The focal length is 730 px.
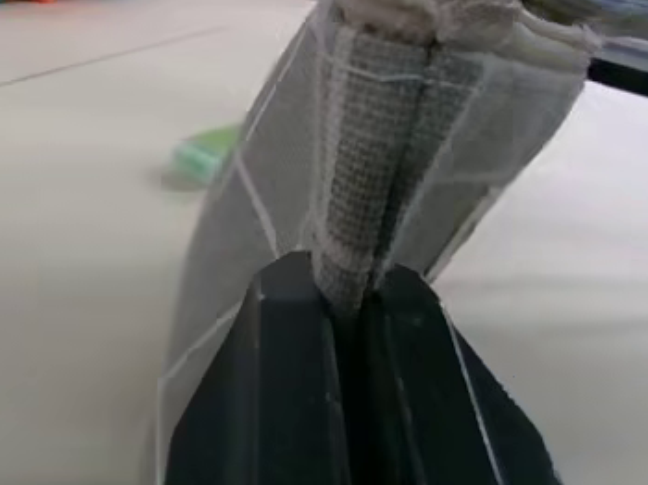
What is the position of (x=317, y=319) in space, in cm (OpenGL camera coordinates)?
(-0.1, -0.7, -7.0)

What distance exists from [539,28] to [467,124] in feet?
0.038

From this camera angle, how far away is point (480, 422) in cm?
6.6

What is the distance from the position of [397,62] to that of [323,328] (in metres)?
0.026

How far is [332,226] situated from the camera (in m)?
0.075

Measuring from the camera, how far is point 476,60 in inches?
2.74

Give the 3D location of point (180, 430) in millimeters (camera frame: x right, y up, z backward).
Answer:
(-13, -17, -65)

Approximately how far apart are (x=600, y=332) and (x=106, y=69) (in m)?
0.284

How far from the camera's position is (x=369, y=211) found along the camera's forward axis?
0.073 metres

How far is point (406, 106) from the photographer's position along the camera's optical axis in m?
0.070

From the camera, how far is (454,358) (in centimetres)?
6.9

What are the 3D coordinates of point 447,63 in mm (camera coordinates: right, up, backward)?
(11, 17, -69)

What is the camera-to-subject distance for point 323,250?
76 millimetres

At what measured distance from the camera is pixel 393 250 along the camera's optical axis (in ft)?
0.250

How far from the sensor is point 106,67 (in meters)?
0.400

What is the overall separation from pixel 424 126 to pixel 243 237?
0.065 meters

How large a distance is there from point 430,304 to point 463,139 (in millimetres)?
17
